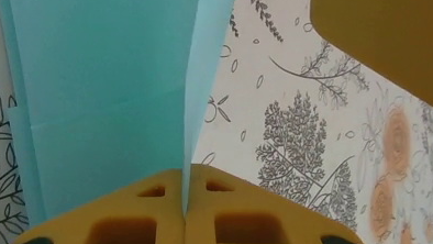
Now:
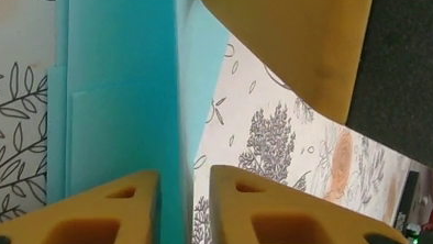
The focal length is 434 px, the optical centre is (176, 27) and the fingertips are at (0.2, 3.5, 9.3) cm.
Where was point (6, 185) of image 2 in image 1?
[5, 196]
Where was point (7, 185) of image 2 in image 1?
[6, 196]
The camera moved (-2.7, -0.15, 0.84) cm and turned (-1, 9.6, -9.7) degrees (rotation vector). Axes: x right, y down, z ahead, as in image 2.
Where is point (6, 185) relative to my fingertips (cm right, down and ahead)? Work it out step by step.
In image 1: (5, 196)
Lens distortion: small
Without the rotation = (5, 196) rotated by (1, -9.6, 9.7) degrees = (-113, 162)
Shift in x = -113 - 6 = -119 px
Pixels from centre = -113 - 176 = -289 px
Depth = (focal length · move right - pixels from centre · move ahead) / shift = (434 · (-2.7) - (-289) · 0.84) / (-119) = (-1171.8 - (-242.76)) / (-119) = -929.04 / (-119) = 7.8 cm
Right of the camera = (x - centre x) · depth / focal length = (6 - 176) · 7.8 / 434 = -3.1 cm
Down from the camera = (y - centre y) · depth / focal length = (185 - 27) · 7.8 / 434 = 2.8 cm
From the fingertips = (right, down, depth) - fingertips = (-3.1, 2.8, 7.8) - (0.2, 3.5, 9.3) = (-3.3, -0.7, -1.5) cm
Between the fingers? maybe
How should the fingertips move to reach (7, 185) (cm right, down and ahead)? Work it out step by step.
In image 1: (6, 196)
Lens distortion: small
Without the rotation = (6, 196) rotated by (1, -9.6, 9.7) degrees = (-112, 162)
Shift in x = -112 - 7 = -119 px
Pixels from centre = -112 - 176 = -288 px
Depth = (focal length · move right - pixels from centre · move ahead) / shift = (434 · (-2.7) - (-288) · 0.84) / (-119) = (-1171.8 - (-241.92)) / (-119) = -929.88 / (-119) = 7.8 cm
Right of the camera = (x - centre x) · depth / focal length = (7 - 176) · 7.8 / 434 = -3.0 cm
Down from the camera = (y - centre y) · depth / focal length = (185 - 27) · 7.8 / 434 = 2.8 cm
From the fingertips = (right, down, depth) - fingertips = (-3.0, 2.8, 7.8) - (0.2, 3.5, 9.3) = (-3.2, -0.7, -1.5) cm
Between the fingers? maybe
